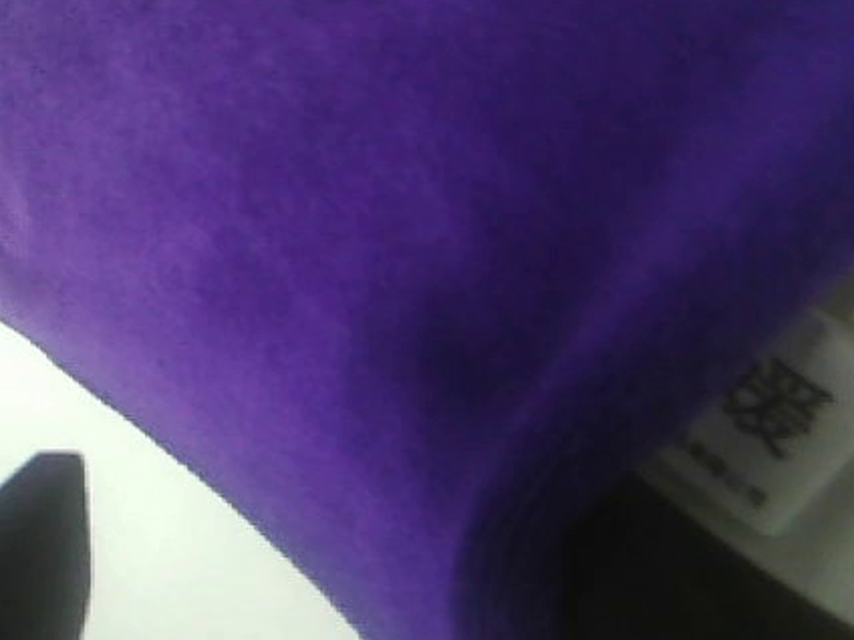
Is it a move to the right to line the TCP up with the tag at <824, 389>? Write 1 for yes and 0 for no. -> 1
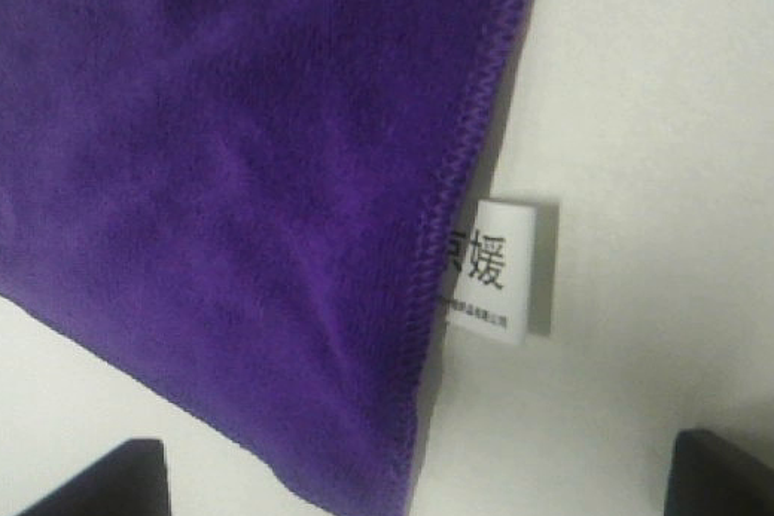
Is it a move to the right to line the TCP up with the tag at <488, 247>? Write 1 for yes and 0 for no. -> 1
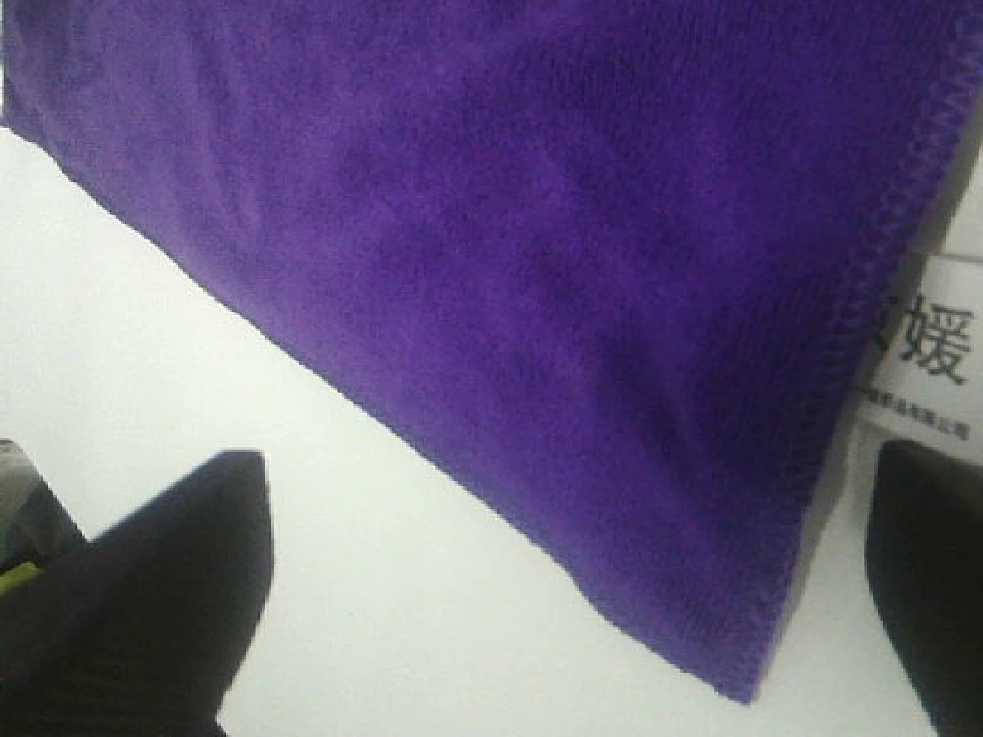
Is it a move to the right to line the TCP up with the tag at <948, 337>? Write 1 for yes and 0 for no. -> 1
